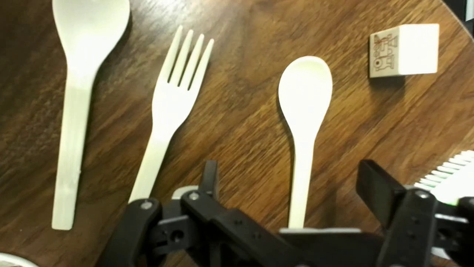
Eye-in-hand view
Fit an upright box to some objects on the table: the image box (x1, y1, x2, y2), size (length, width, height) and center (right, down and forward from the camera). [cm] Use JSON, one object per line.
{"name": "white wooden block", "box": [369, 24, 439, 78], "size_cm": [3.2, 3.1, 2.9], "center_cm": [11.3, -5.6, 18.9]}

